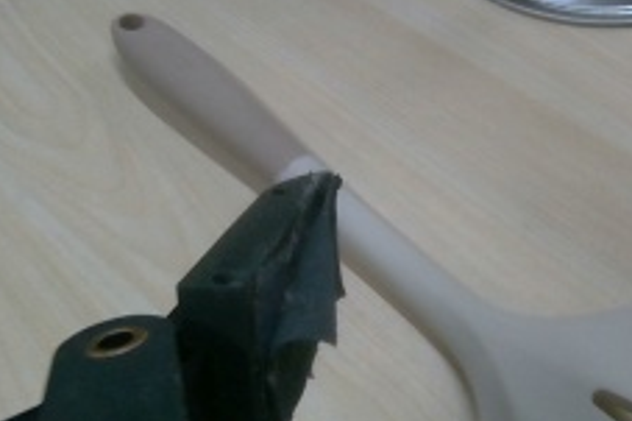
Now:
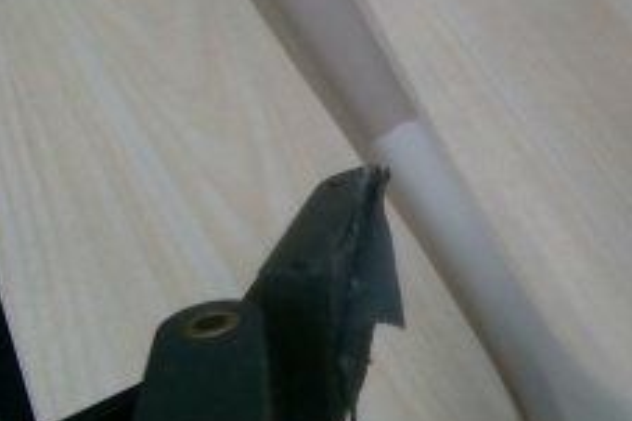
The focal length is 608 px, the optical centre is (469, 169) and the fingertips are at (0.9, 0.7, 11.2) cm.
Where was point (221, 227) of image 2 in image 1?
[152, 283]
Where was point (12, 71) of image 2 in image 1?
out of view
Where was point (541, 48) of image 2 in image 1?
[406, 93]
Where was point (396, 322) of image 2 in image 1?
[330, 339]
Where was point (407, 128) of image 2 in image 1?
[301, 162]
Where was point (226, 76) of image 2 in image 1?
[140, 171]
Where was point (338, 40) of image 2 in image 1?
[231, 118]
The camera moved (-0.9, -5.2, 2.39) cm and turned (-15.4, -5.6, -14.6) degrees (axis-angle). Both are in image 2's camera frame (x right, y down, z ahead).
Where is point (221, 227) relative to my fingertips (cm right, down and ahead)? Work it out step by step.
Match in image 1: (152, 283)
Lens distortion: small
Corrected for the turn = (152, 283) rotated by (15.4, 5.6, 14.6) degrees = (226, 46)
Disparity in y = 46 − 227 = -181 px
Pixels from centre = 46 − 169 = -123 px
Depth = (focal length × move down − pixels from centre × move ahead) ÷ disparity = (608 × (-5.2) − (-123) × 2.39) ÷ (-181) = (-3161.6 − (-293.97)) ÷ (-181) = -2867.63 ÷ (-181) = 15.8 cm
Right of the camera = (x − centre x) × depth ÷ focal length = (221 − 469) × 15.8 ÷ 608 = -6.4 cm
Down from the camera = (y − centre y) × depth ÷ focal length = (227 − 169) × 15.8 ÷ 608 = 1.5 cm
From the fingertips = (right, down, depth) − fingertips = (-6.4, 1.5, 15.8) − (0.9, 0.7, 11.2) = (-7.3, 0.8, 4.6) cm
Between the fingers? no
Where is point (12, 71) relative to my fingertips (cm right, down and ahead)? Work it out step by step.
Match in image 1: out of view, so can't triangulate
Depth ≈ 17.7 cm
Right of the camera ≈ -13.5 cm
Down from the camera ≈ -2.9 cm
From the fingertips = (right, down, depth) − fingertips = (-13.5, -2.9, 17.7) − (0.9, 0.7, 11.2) = (-14.4, -3.6, 6.5) cm
Between the fingers? no
